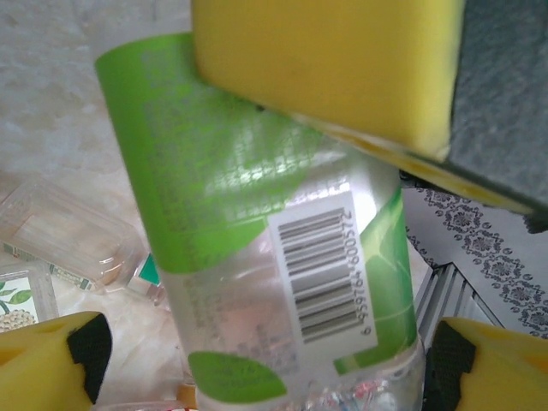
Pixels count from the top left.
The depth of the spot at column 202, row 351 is 7.0 cm.
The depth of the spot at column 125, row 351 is 29.8 cm.
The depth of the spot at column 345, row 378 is 7.2 cm.
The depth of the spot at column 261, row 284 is 6.4 cm.
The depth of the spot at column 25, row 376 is 6.3 cm.
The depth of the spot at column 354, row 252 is 6.5 cm.
